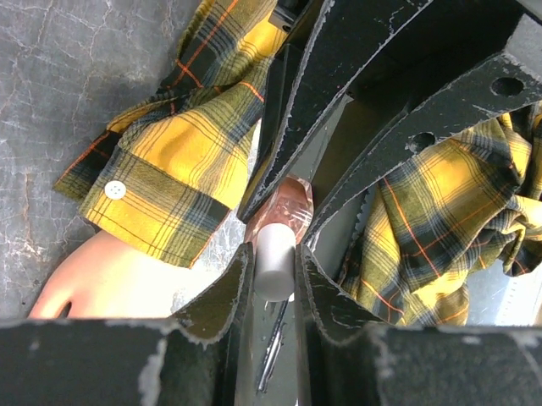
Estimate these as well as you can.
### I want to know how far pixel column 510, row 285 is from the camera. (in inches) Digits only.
22.1

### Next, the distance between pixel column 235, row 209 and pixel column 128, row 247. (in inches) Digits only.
4.0

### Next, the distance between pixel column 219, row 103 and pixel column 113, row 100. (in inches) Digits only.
3.3

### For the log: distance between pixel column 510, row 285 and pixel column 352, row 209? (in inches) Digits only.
14.2

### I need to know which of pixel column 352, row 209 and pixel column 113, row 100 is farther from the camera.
pixel column 352, row 209

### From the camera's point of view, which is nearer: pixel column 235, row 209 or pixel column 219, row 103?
pixel column 219, row 103

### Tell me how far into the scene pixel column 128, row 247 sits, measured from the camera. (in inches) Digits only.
9.8

